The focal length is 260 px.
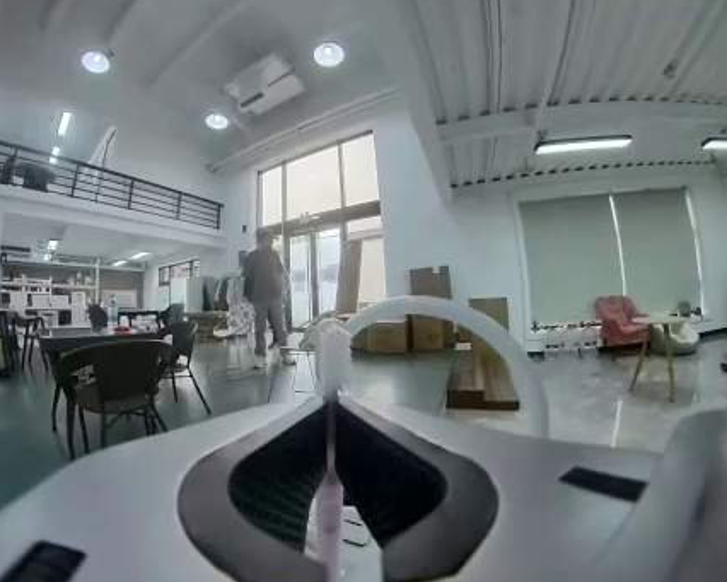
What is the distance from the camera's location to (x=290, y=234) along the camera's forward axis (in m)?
5.816

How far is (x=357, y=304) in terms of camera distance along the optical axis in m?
4.903

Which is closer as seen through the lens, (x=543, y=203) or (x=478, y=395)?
(x=478, y=395)

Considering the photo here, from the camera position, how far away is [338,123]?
503.7 centimetres

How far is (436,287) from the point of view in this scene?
423.6 centimetres

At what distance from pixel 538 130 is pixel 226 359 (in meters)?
4.863

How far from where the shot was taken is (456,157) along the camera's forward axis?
3.207 m

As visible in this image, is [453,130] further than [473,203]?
No

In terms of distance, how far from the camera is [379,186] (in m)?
4.791

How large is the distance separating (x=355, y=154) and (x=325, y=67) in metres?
1.971

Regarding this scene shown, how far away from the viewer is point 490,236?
13.447 feet

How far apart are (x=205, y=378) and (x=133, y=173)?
5.393 metres

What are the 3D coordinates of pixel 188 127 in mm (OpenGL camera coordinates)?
(-4507, 4305, -5026)

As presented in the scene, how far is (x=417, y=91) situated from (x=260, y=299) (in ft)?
9.125

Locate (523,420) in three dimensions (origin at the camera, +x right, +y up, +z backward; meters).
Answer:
(1.397, -1.129, -1.998)

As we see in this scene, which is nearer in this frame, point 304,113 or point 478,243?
point 478,243

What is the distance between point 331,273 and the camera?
5.434m

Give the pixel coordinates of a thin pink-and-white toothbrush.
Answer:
[328, 523]
